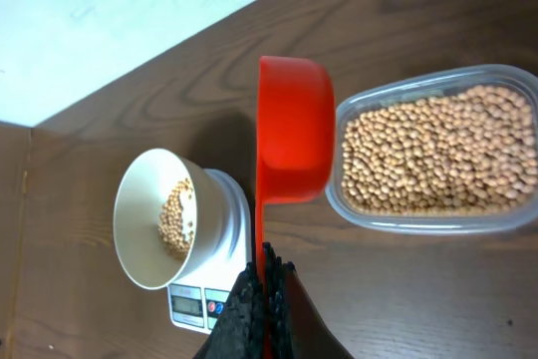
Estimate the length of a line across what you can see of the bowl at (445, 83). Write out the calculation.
Real span ≈ 12.0 cm
Edges: (441, 72), (448, 233)
Span in the image = sqrt((448 - 441)^2 + (233 - 72)^2) = 161 px
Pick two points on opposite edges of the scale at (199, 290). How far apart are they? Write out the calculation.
Real span ≈ 21.7 cm
Edges: (191, 329), (238, 184)
Span in the image = sqrt((238 - 191)^2 + (329 - 184)^2) = 152 px
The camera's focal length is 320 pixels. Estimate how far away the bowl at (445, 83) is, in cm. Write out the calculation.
Depth = focal length * real span / span in the image = 320 * 12.0 / 161 = 23.9 cm
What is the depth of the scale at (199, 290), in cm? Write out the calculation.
Depth = focal length * real span / span in the image = 320 * 21.7 / 152 = 45.7 cm
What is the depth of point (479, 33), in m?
0.292
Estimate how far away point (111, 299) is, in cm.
60.8
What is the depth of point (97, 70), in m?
0.652
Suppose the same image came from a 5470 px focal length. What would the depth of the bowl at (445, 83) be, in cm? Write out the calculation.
Depth = focal length * real span / span in the image = 5470 * 12.0 / 161 = 407.7 cm
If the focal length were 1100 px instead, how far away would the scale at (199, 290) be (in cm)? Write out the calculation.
Depth = focal length * real span / span in the image = 1100 * 21.7 / 152 = 157.0 cm
